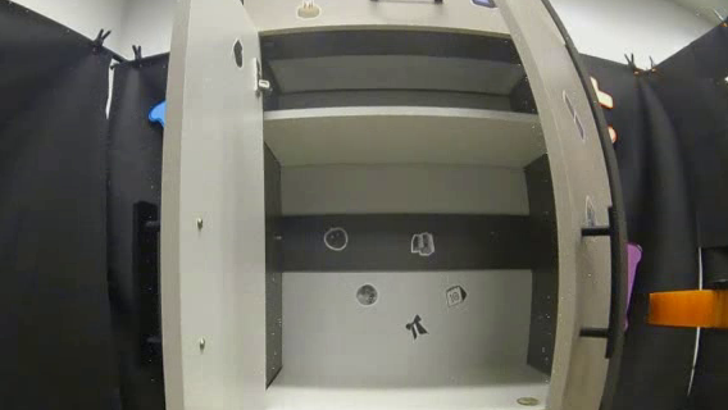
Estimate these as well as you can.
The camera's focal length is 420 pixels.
### Tell me which of the grey cabinet at (397, 14) and the spot at pixel (283, 221) sits nearer to the lens.
grey cabinet at (397, 14)

### Tell me which of the spot at pixel (363, 150) and the spot at pixel (405, 33) sits nearer to the lens.
spot at pixel (405, 33)

### Tell me which of the spot at pixel (42, 182) and the spot at pixel (115, 92) sits nearer to the lens.
spot at pixel (42, 182)

### So how far away from us is the spot at pixel (49, 195) in this picture, in centimeters? Number only.
76.6

### What's the distance to the spot at pixel (467, 195) from the camera position, in centimeters? Number only.
79.1

### Say how far the grey cabinet at (397, 14) is from the spot at pixel (49, 195). Report lengths in centimeters. Number only.
86.7

